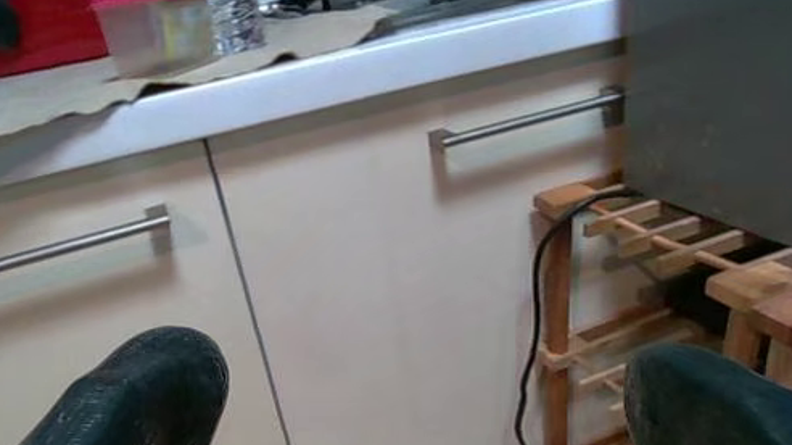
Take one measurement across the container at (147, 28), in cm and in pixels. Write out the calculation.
Physical size ~ 8.8 cm
Opposite edges: (104, 36), (209, 19)
Apparent size = sqrt((209 - 104)**2 + (36 - 19)**2) = 106 px
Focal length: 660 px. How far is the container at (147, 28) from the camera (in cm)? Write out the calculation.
Distance = focal length * physical size / apparent size = 660 * 8.8 / 106 = 54.8 cm
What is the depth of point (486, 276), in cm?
66.2
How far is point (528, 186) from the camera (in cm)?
63.3
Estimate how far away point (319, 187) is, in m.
0.558
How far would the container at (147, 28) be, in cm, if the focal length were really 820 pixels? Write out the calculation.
Distance = focal length * physical size / apparent size = 820 * 8.8 / 106 = 68.1 cm
